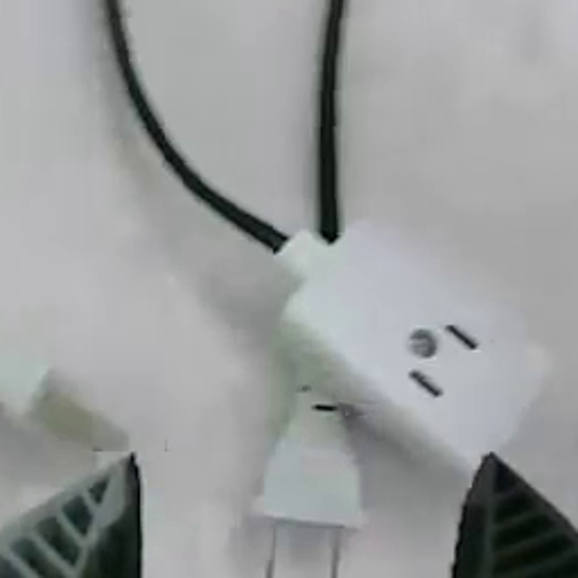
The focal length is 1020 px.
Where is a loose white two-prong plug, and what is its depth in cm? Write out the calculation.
Location: (305, 484)
Edge pixels: (266, 483), (361, 510)
Span in the image = √((361 - 266)² + (510 - 483)²) = 99 px
Real span ≈ 2.0 cm
Distance from the camera = focal length · real span / span in the image = 1020 · 2.0 / 99 = 20.6 cm
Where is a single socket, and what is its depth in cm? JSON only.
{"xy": [423, 344], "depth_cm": 19.4}
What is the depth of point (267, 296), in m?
0.218
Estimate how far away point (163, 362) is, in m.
0.220
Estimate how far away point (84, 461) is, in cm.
22.0
